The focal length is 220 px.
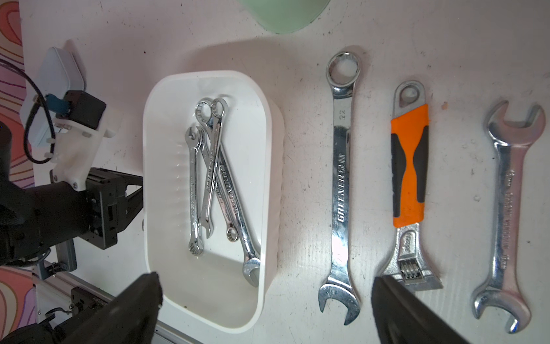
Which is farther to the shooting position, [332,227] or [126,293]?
[332,227]

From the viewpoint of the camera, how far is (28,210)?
0.19 metres

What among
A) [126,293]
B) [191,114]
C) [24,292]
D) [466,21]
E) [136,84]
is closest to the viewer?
[126,293]

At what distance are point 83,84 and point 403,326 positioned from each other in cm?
54.6

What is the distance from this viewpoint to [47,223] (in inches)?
8.15

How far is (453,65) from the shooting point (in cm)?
18.7

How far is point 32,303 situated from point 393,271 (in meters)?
0.84

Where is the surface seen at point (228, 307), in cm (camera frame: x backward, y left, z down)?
(-26.0, 5.4, 14.5)

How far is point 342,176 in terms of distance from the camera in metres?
0.23

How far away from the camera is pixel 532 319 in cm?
18.7

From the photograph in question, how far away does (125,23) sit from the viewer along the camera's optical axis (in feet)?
1.12

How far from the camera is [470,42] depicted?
18.0 centimetres

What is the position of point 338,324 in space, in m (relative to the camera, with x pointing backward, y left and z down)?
(-0.253, -0.070, 0.158)

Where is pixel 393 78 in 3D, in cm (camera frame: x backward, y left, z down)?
(-20.5, -11.1, -8.2)

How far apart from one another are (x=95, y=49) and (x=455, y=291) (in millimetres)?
595

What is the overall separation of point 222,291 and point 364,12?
1.088 ft

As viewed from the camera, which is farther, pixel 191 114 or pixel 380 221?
pixel 191 114

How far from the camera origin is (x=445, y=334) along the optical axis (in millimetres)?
65

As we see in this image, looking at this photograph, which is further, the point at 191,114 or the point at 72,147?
the point at 191,114

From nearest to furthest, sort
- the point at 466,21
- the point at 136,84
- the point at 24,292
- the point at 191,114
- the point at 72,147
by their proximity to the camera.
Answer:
the point at 466,21, the point at 72,147, the point at 191,114, the point at 136,84, the point at 24,292

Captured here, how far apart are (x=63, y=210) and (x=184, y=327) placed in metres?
0.25

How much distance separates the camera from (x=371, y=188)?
0.22m

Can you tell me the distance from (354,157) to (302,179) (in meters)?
0.06
